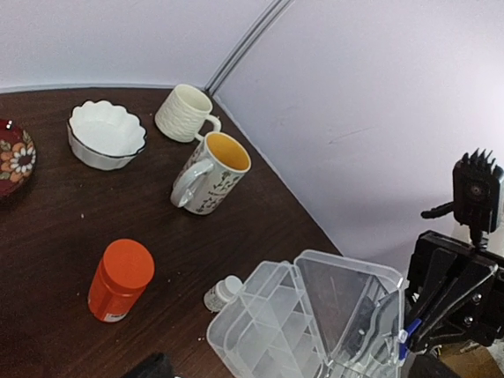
A rangefinder aimed at the orange bottle at (126,268) accidentally measured the small white bottle at (226,288) instead. Is the resulting reading for the orange bottle at (126,268) too high or too low?
too high
With one ping from a sonar on the camera, would it pick up the echo off the small white bottle at (226,288) before the one off the orange bottle at (126,268)?
no
After rotating the photo 90 degrees clockwise, is the small white bottle at (226,288) lower or higher than the orange bottle at (126,268)?
lower
Which way, left or right in the camera's view, would the orange bottle at (126,268) move if kicked on the side turned toward the small white bottle at (226,288)?
left
